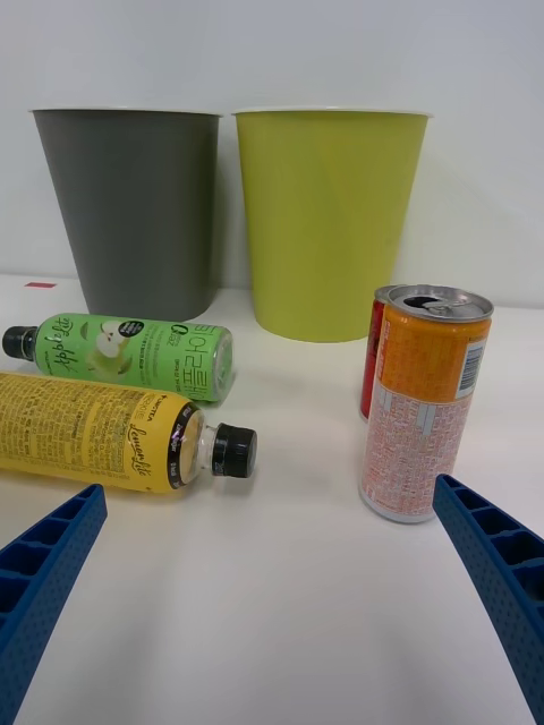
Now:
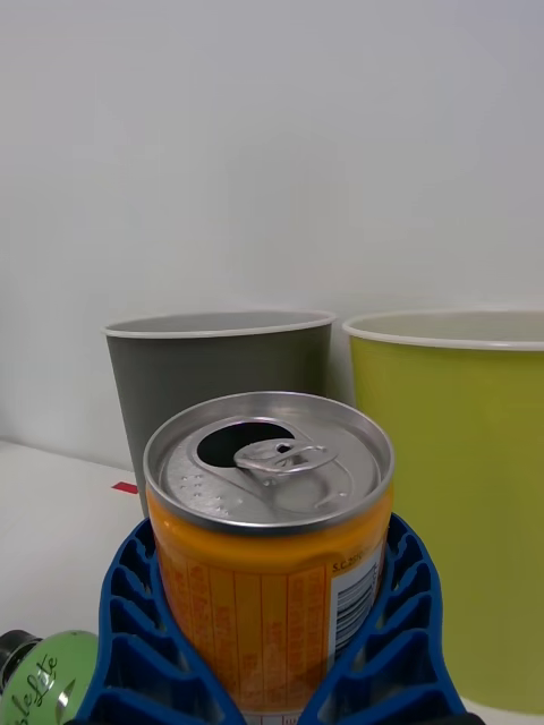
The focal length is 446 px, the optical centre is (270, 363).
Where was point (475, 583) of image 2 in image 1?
[314, 271]
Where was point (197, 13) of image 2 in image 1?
out of view
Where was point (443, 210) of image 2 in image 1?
[298, 31]
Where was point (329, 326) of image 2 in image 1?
[217, 119]
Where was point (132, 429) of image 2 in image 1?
[66, 199]
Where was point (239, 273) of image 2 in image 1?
[130, 79]
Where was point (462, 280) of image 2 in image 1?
[310, 93]
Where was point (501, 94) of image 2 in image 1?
out of view
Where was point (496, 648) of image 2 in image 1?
[325, 310]
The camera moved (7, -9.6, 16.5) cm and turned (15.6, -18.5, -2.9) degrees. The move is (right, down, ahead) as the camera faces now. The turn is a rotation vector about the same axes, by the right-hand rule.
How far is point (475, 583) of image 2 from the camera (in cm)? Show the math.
In image 1: (314, 271)
Lens distortion: small
Without the rotation = (314, 271) rotated by (-15.6, 18.5, 2.9) degrees = (470, 398)
Shift in y = 398 − 583 = -185 px
Pixels from centre = 398 − 363 = 35 px
Depth = (focal length × move down − pixels from centre × move ahead) / shift = (446 × (-9.6) − 35 × 16.5) / (-185) = (-4281.6 − 577.5) / (-185) = -4859.1 / (-185) = 26.3 cm
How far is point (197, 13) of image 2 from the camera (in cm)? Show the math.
In image 1: out of view, so can't triangulate
Estimated depth ≈ 45.1 cm
